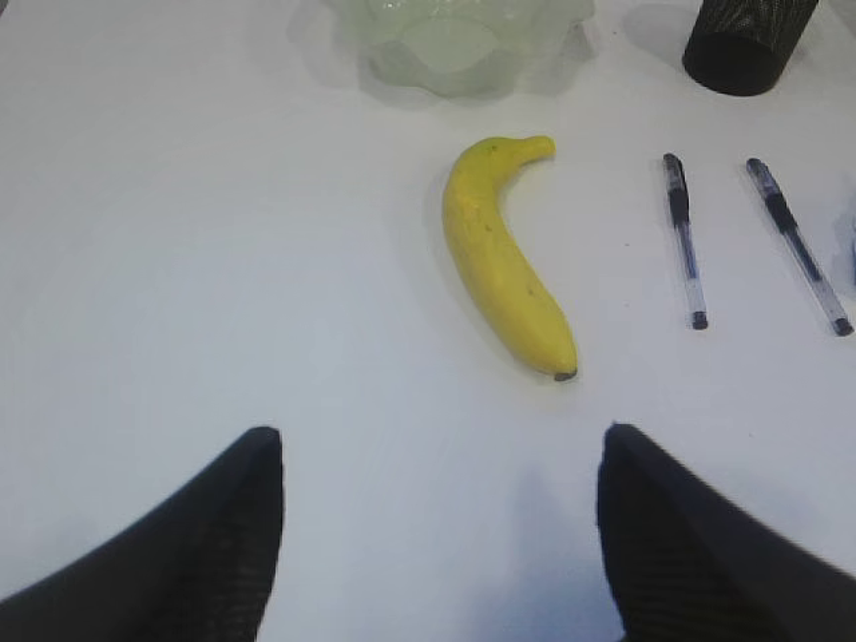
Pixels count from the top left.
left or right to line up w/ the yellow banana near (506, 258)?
Right
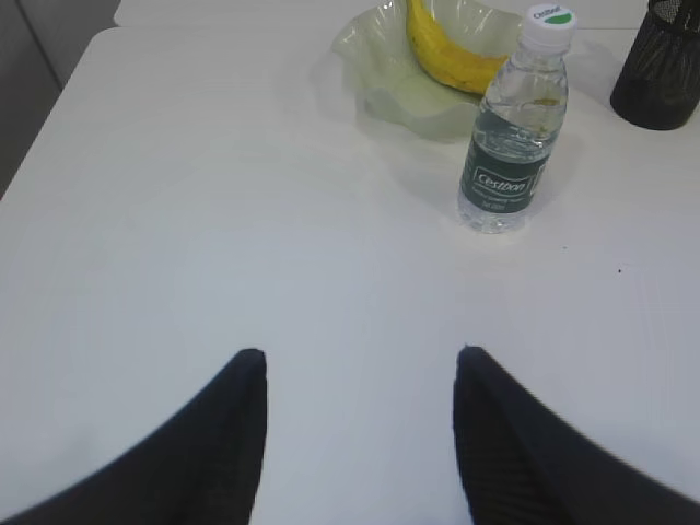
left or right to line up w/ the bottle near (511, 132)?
Right
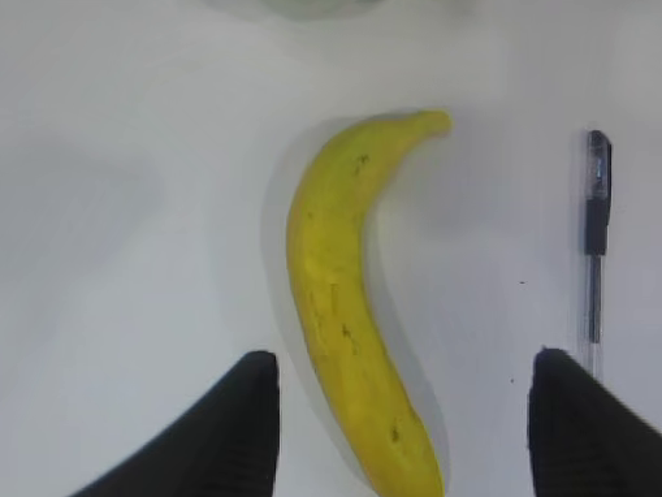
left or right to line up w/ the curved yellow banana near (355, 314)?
Left
